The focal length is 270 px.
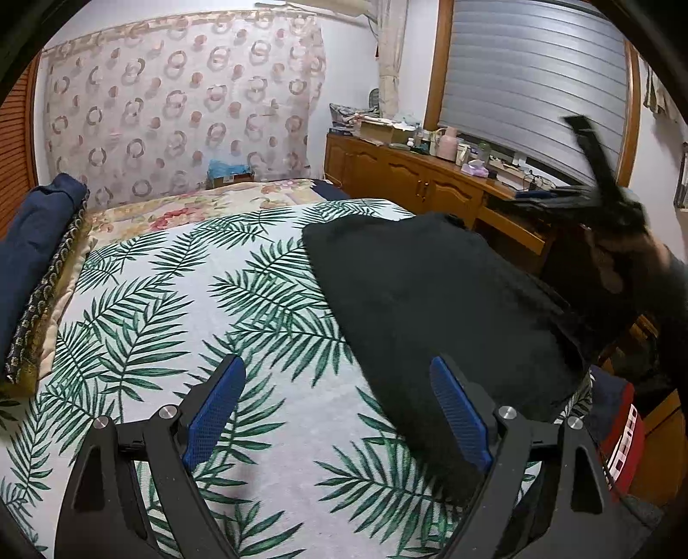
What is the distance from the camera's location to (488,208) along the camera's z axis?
3.872 ft

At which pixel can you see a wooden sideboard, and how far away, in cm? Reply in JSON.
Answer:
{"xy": [412, 172], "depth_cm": 149.0}

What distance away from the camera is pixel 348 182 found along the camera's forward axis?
6.622 feet

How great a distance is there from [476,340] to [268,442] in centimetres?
19.7

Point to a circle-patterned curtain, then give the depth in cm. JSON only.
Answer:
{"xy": [181, 103], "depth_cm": 129.4}

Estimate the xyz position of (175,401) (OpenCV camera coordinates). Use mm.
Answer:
(-116, 79, 154)

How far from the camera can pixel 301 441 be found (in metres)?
0.151

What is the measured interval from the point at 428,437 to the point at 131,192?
2.204 meters

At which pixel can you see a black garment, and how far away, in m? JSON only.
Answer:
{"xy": [434, 301], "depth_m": 0.265}

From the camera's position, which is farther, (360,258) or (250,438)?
(360,258)

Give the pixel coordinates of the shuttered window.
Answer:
[532, 73]

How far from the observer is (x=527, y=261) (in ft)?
4.135

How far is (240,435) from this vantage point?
0.482ft

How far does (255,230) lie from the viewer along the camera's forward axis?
0.362 metres

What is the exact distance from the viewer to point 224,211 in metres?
1.060

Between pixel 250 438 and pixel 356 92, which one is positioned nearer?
pixel 250 438

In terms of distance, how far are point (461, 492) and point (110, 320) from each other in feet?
1.089

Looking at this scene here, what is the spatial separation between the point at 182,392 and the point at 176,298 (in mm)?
112

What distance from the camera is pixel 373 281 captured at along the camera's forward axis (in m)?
0.281

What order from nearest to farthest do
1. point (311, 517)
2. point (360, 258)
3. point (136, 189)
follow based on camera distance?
point (311, 517), point (360, 258), point (136, 189)

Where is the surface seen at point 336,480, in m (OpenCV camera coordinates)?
(0.000, 0.115, 0.133)
